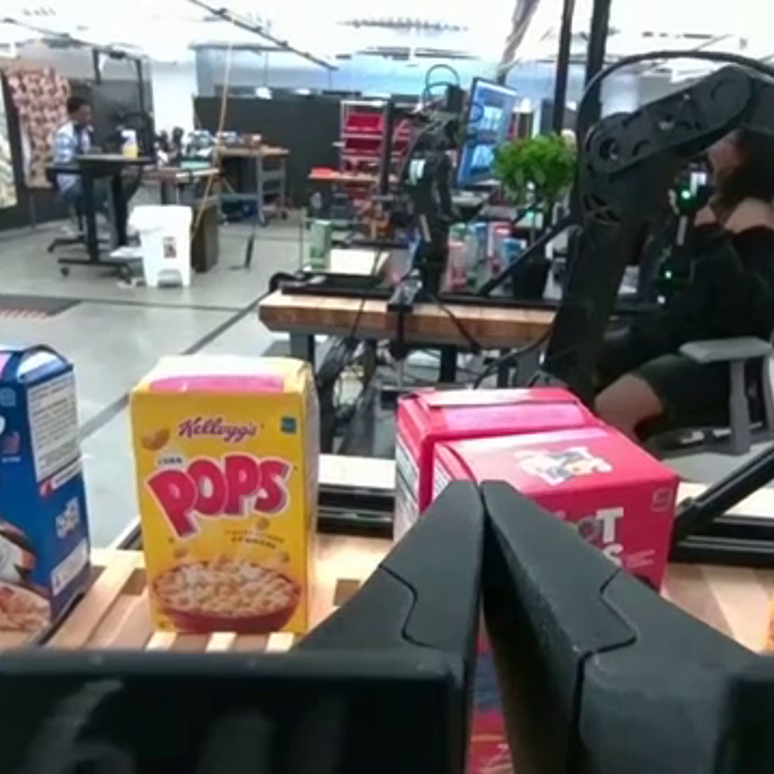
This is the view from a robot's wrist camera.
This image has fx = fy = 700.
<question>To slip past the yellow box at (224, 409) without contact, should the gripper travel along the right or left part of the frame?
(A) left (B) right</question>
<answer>(B) right</answer>
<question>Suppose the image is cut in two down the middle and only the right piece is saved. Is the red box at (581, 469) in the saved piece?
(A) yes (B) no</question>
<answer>(A) yes</answer>
